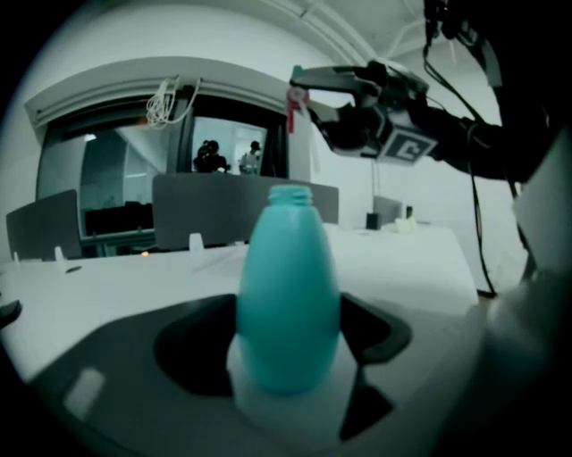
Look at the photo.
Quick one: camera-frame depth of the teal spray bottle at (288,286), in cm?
about 6.0cm
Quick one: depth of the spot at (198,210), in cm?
about 38.1cm
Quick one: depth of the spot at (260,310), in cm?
about 6.0cm
